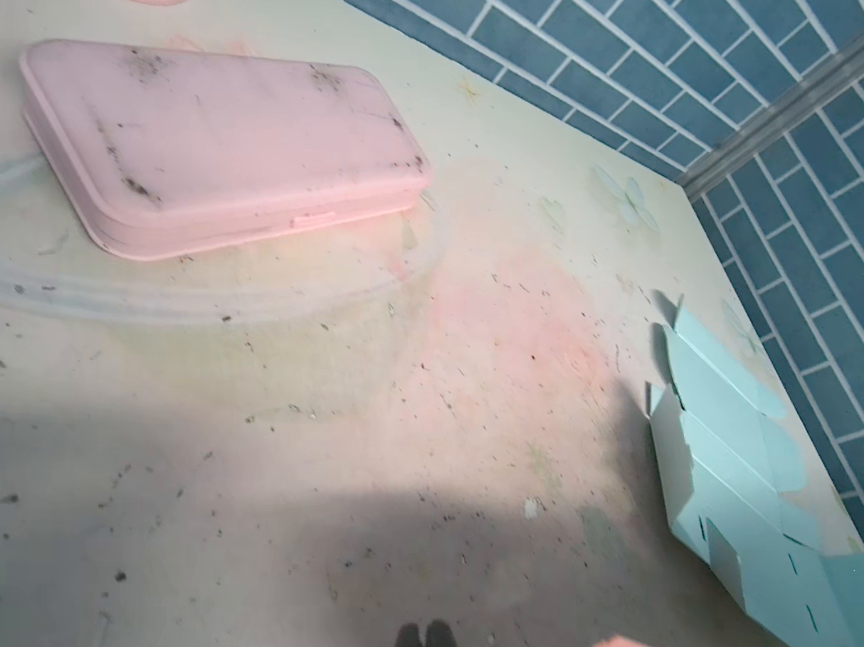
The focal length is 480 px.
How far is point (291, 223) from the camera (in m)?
0.256
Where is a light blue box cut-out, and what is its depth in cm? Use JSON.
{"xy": [825, 601], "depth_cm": 42.1}
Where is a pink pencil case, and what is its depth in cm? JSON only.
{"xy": [204, 151], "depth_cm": 21.9}
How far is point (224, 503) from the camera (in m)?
0.191
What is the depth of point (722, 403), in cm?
49.9
